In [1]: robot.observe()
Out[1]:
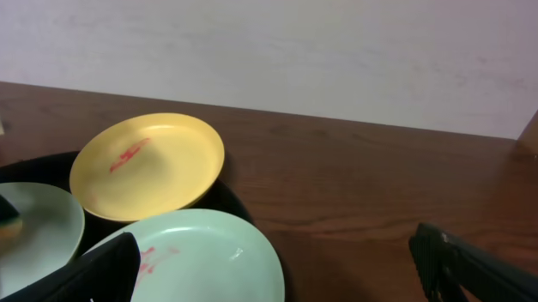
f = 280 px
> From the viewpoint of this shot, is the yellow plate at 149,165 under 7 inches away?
no
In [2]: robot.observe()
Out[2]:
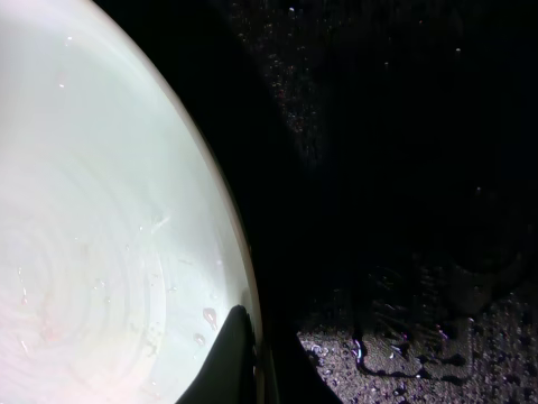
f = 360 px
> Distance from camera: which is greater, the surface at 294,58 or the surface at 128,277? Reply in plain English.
Looks like the surface at 128,277.
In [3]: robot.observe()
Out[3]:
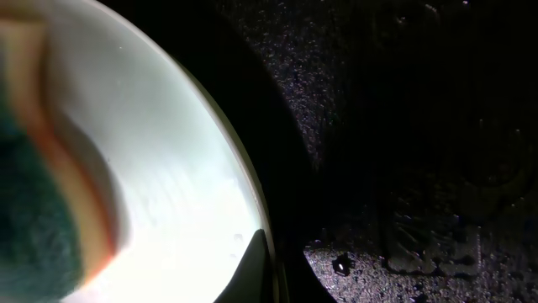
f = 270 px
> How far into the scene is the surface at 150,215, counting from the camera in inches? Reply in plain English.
4.4 inches from the camera.
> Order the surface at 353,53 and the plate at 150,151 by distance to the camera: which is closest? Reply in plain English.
That's the surface at 353,53.
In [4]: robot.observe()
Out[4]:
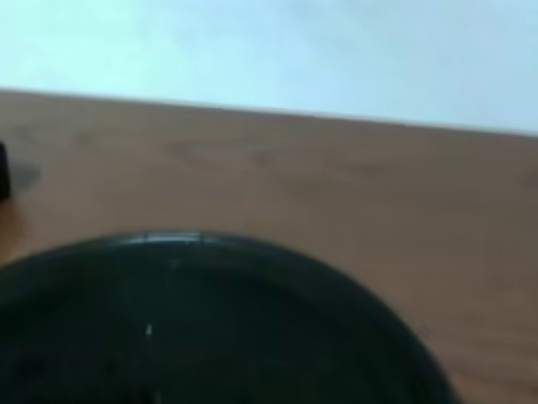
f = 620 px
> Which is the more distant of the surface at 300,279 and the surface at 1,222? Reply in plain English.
The surface at 1,222 is further.
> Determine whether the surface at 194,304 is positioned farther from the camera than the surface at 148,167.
no
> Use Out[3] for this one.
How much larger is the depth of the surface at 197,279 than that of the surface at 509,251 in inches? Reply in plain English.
The surface at 197,279 sits 1.4 inches further back.
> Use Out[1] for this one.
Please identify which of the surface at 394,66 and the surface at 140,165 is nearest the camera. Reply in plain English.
It's the surface at 140,165.
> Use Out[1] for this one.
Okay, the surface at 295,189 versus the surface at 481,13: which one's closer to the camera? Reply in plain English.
The surface at 295,189, I think.
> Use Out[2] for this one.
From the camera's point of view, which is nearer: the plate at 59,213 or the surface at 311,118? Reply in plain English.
The surface at 311,118.
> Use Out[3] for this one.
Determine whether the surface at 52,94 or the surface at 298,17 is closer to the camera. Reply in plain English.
The surface at 298,17, by the look of it.
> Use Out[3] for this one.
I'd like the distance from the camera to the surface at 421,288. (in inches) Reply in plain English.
It's 3.4 inches away.
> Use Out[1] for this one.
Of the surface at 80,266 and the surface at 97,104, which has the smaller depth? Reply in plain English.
It's the surface at 80,266.
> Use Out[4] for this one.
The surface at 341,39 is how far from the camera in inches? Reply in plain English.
I'd say 24.0 inches.
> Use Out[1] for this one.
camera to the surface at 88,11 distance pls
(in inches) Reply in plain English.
It's about 20.6 inches away.
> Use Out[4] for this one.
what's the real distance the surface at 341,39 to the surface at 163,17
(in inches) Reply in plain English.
Looks like 7.8 inches.
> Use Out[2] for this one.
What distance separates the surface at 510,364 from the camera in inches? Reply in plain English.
3.4 inches from the camera.
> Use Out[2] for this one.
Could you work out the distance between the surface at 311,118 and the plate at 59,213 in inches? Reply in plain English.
Roughly 3.2 inches.
